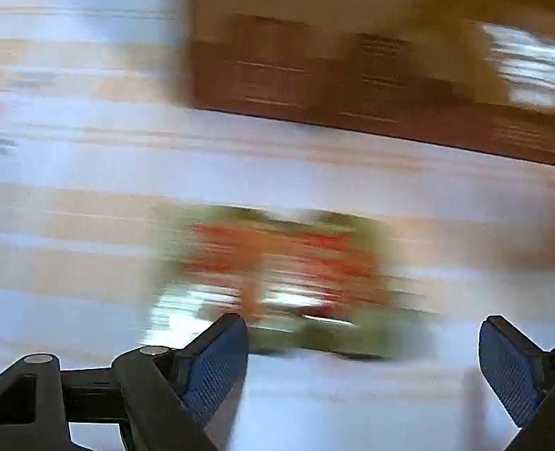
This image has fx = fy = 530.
Less than 0.3 m between the lens and the surface at column 145, row 246? Reply YES or NO. YES
Tell me the distance from the camera to the surface at column 272, row 183. A rough figure will do. Maybe 0.20 m.
What's the length of the vector from the cardboard box seen at column 444, row 17 to the surface at column 145, row 246? A rough figure will do. About 0.13 m apart.
how much further back is the surface at column 434, row 137 compared to the surface at column 199, row 382
A rough figure will do. 0.10 m behind.
